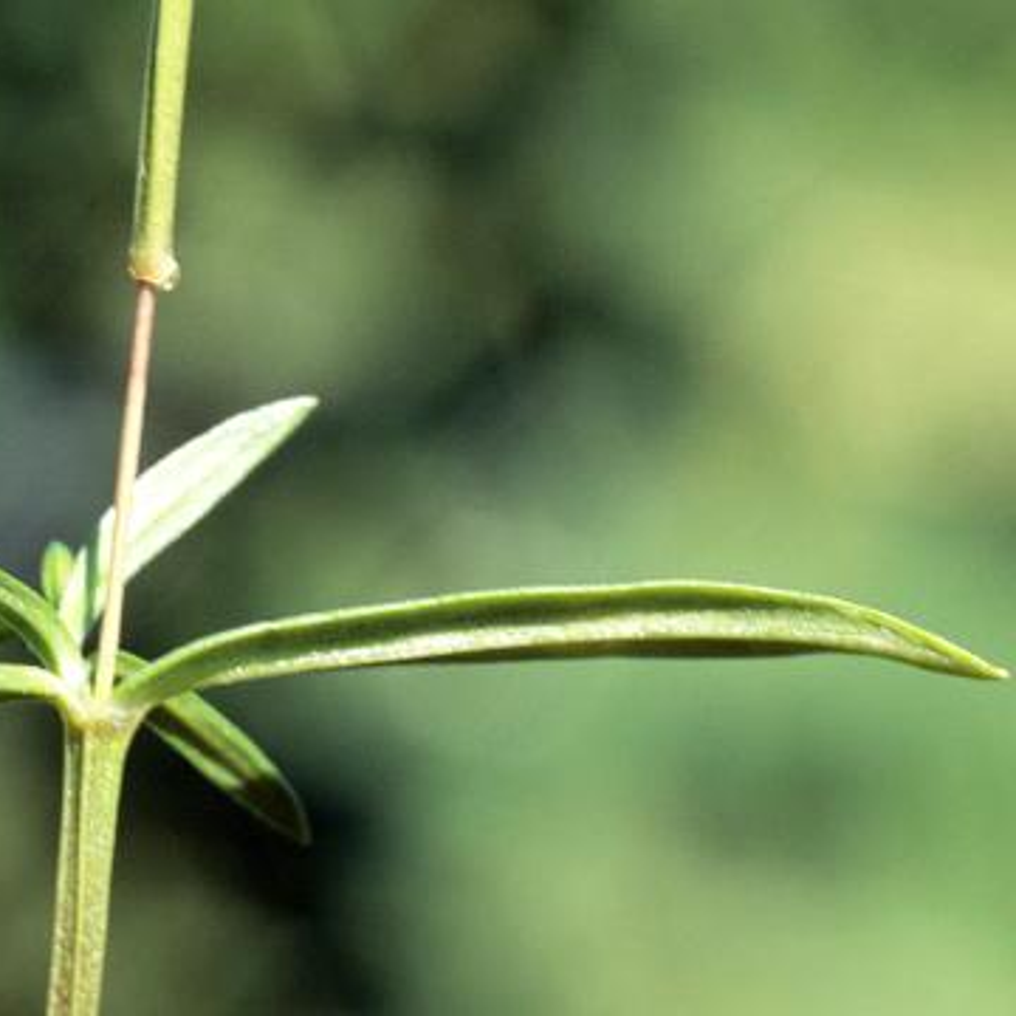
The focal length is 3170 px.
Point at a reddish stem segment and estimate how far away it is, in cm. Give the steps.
Location: (125, 486)
Opposite edges: (103, 701), (148, 283)
Apparent size = √((148 − 103)² + (701 − 283)²) = 420 px
Physical size ≈ 1.5 cm
Depth = focal length × physical size ÷ apparent size = 3170 × 1.5 ÷ 420 = 11.3 cm
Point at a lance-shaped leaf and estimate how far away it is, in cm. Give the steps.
Location: (551, 633)
Opposite edges: (119, 692), (992, 667)
Apparent size = √((992 − 119)² + (692 − 667)²) = 873 px
Physical size ≈ 3.1 cm
Depth = focal length × physical size ÷ apparent size = 3170 × 3.1 ÷ 873 = 11.3 cm
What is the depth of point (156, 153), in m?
0.108
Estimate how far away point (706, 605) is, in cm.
11.4
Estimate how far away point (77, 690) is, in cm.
11.4
